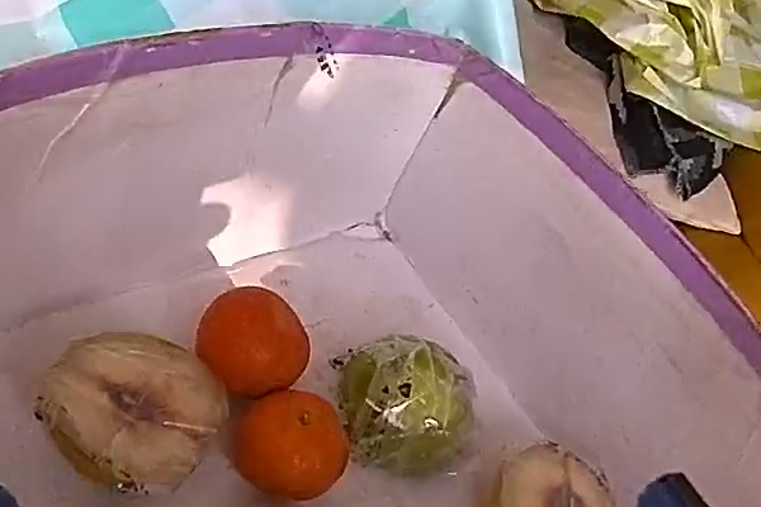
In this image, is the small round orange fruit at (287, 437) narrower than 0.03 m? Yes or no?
No.
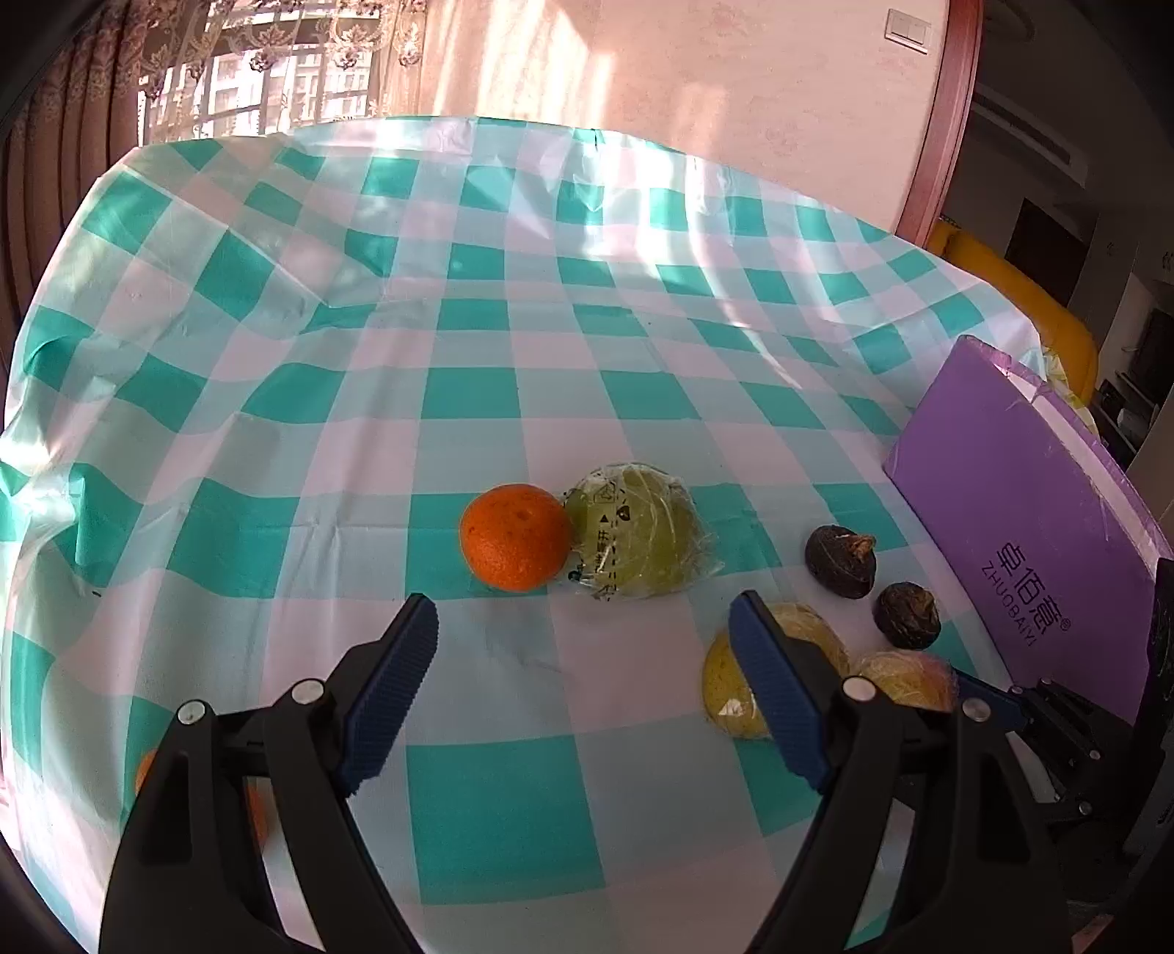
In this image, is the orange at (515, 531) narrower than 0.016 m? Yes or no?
No.
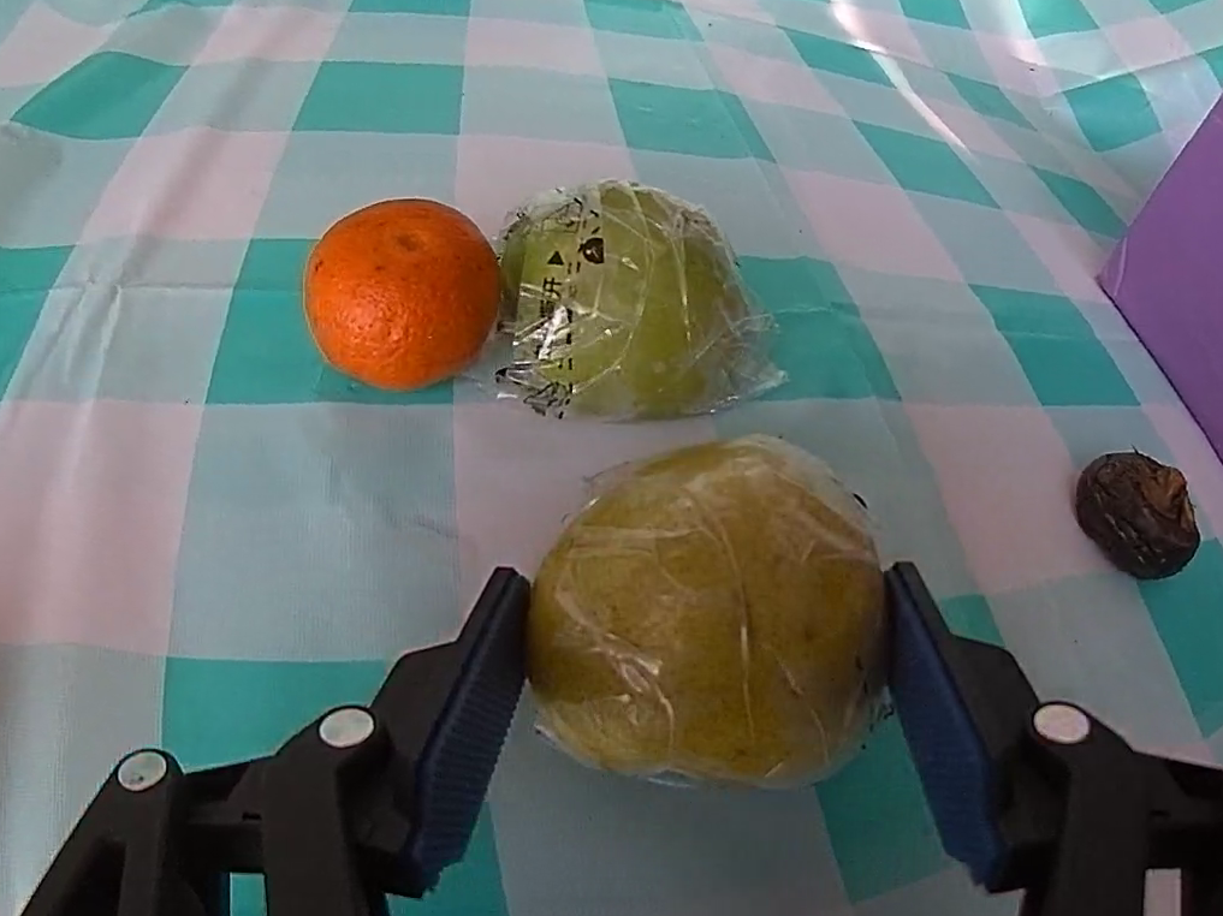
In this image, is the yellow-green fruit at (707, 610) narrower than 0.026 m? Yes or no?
No.
